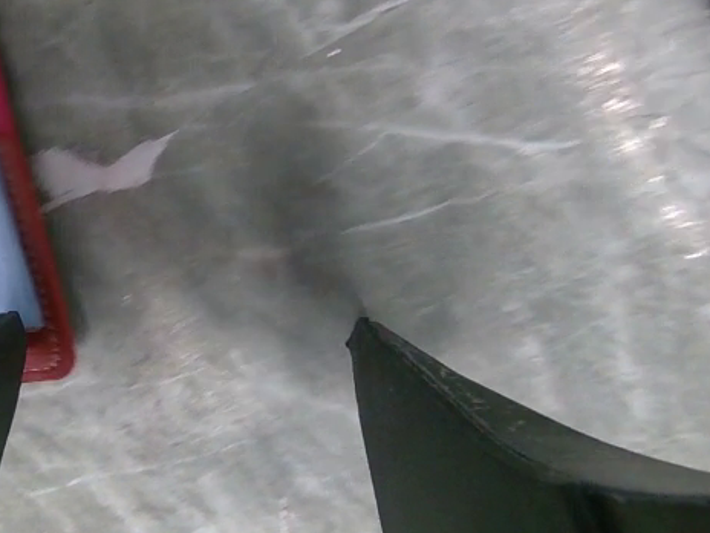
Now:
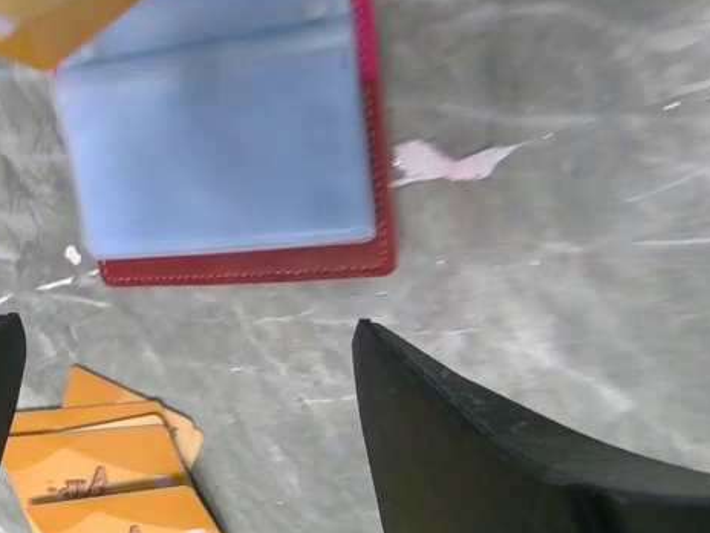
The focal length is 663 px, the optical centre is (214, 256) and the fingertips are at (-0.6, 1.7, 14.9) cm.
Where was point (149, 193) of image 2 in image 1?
out of view
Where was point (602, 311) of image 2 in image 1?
[329, 322]
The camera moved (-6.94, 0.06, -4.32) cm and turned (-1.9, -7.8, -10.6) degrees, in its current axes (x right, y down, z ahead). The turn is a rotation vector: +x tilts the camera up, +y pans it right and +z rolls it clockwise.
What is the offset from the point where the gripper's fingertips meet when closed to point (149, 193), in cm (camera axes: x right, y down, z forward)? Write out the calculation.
In image 1: out of view, so can't triangulate
Depth ≈ 21.6 cm
Right of the camera = (x − centre x) × depth ÷ focal length = (149 − 214) × 21.6 ÷ 663 = -2.1 cm
Down from the camera = (y − centre y) × depth ÷ focal length = (193 − 256) × 21.6 ÷ 663 = -2.1 cm
Offset = (right, down, depth) − fingertips = (-2.1, -2.1, 21.6) − (-0.6, 1.7, 14.9) = (-1.5, -3.8, 6.7) cm
Between the fingers? no
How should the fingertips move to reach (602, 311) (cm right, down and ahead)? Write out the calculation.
In image 1: (329, 322)
Lens distortion: small
With the camera's turn undone = (329, 322) rotated by (1.9, 7.8, 10.6) degrees = (411, 331)
Shift in x = 411 − 602 = -191 px
Pixels from centre = 411 − 214 = 197 px
Depth = (focal length × move right − pixels from centre × move ahead) ÷ shift = (663 × (-6.94) − 197 × (-4.32)) ÷ (-191) = (-4601.22 − (-851.04)) ÷ (-191) = -3750.18 ÷ (-191) = 19.6 cm
Right of the camera = (x − centre x) × depth ÷ focal length = (602 − 214) × 19.6 ÷ 663 = 11.5 cm
Down from the camera = (y − centre y) × depth ÷ focal length = (311 − 256) × 19.6 ÷ 663 = 1.6 cm
Offset = (right, down, depth) − fingertips = (11.5, 1.6, 19.6) − (-0.6, 1.7, 14.9) = (12.1, -0.1, 4.7) cm
Between the fingers? no
